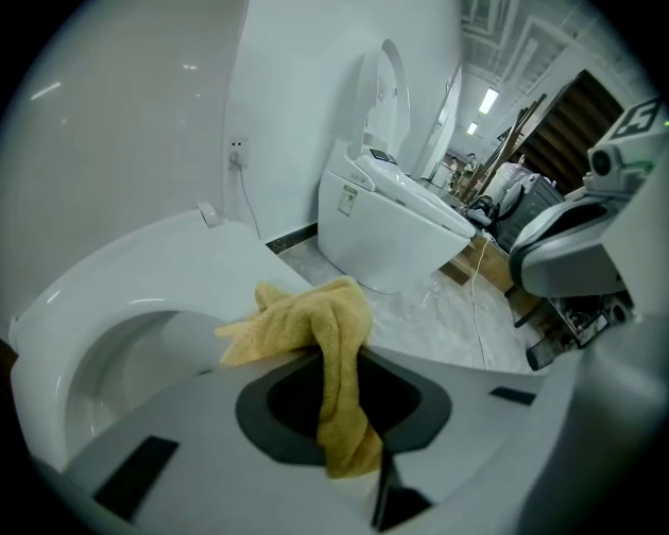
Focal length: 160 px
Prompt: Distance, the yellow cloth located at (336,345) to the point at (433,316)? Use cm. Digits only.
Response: 82.8

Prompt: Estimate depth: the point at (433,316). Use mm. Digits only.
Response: 717

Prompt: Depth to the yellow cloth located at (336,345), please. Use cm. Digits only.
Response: 9.1

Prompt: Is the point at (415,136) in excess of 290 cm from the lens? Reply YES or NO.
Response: NO

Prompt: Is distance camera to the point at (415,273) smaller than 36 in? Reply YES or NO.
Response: YES

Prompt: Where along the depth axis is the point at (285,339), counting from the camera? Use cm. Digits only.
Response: 9.4

